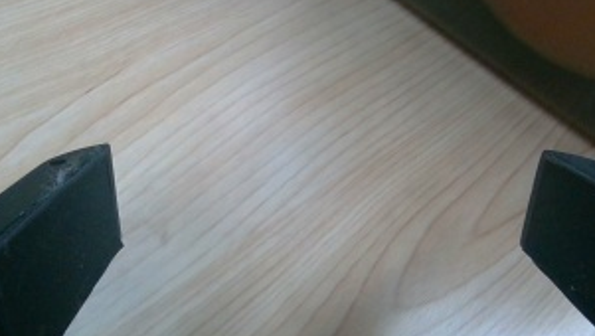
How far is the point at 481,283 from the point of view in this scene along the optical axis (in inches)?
5.61

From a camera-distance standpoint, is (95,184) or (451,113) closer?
(95,184)

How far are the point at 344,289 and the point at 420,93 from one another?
3.49 inches

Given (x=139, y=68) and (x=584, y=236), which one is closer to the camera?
(x=584, y=236)

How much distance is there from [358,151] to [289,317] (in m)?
0.065

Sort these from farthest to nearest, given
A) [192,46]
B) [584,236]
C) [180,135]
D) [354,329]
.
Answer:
[192,46] → [180,135] → [354,329] → [584,236]

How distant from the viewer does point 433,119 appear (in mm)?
173

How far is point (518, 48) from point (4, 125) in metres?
0.209

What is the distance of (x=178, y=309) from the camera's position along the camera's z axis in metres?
0.127

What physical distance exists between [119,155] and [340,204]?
8.0 centimetres

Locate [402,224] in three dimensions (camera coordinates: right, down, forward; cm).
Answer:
(3.6, 1.9, 14.9)

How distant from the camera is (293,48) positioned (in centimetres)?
18.3

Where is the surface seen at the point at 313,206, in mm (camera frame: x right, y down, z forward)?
(5, 13, 148)

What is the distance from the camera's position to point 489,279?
144mm

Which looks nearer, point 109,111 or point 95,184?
point 95,184

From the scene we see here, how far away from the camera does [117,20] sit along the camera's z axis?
180 mm

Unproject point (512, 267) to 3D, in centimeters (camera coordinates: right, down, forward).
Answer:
(7.2, 3.3, 14.7)

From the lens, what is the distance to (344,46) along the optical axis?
0.187m

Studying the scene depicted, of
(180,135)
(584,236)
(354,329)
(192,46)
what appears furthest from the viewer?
(192,46)

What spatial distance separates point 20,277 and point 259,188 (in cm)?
9.3

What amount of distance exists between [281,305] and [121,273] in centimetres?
5.0

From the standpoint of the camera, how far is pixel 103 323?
0.403 ft

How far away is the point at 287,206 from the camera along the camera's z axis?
14.7 centimetres
